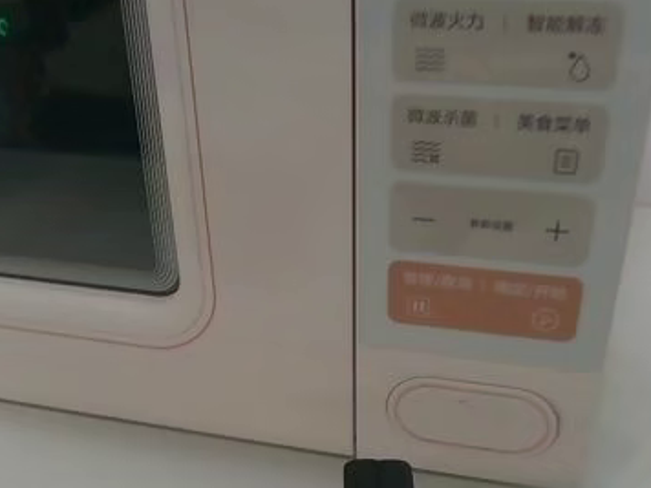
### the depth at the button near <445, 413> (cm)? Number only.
24.2

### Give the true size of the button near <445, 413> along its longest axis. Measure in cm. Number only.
5.6

